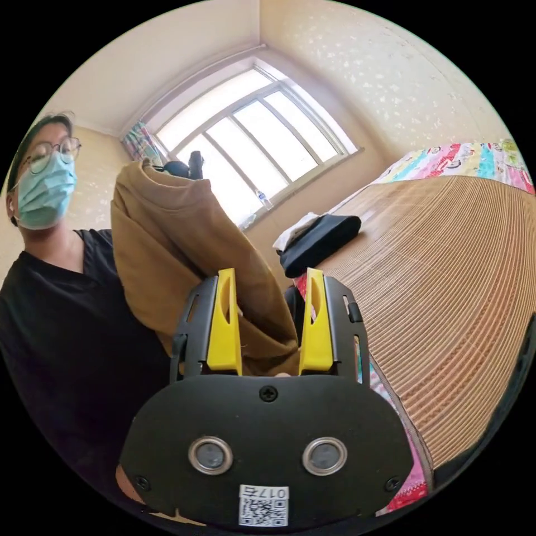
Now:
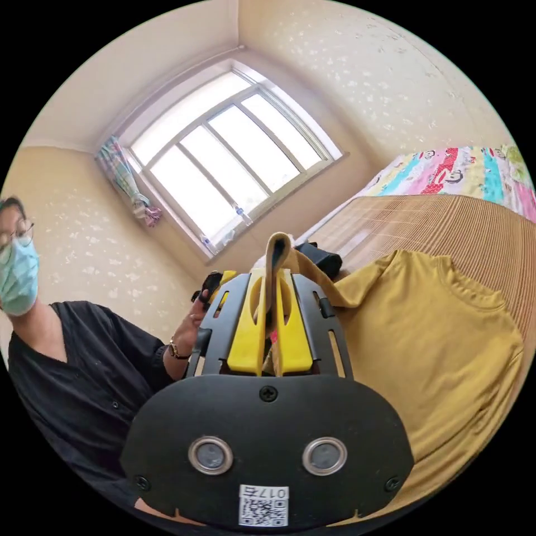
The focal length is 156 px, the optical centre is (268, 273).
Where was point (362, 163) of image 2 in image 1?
[376, 158]
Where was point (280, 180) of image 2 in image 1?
[299, 171]
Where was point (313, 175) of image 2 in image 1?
[330, 166]
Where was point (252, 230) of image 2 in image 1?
[272, 214]
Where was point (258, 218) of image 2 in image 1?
[278, 203]
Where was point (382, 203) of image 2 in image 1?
[392, 186]
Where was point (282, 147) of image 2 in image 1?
[302, 140]
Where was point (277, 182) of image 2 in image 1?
[296, 172]
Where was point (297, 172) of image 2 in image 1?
[316, 164]
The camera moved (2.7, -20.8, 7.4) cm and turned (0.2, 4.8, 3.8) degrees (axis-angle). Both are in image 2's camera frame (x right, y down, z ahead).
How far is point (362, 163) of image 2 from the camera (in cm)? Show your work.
In image 1: (376, 158)
Lens distortion: too large to triangulate
Depth by eye ≈ 141.7 cm
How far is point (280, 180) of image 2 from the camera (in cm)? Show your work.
In image 1: (299, 171)
Lens distortion: too large to triangulate
Depth by eye ≈ 169.9 cm
